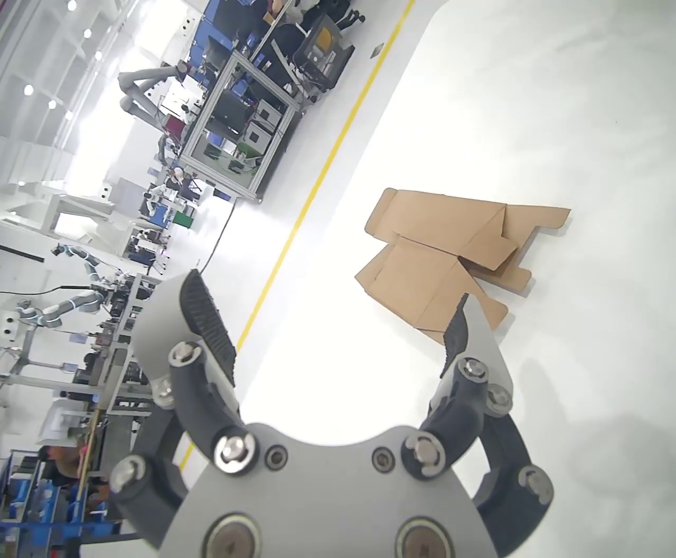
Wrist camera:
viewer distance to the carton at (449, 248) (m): 0.25
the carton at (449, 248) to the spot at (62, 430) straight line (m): 4.49
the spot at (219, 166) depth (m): 2.67
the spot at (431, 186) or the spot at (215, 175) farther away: spot at (215, 175)
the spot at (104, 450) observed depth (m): 2.80
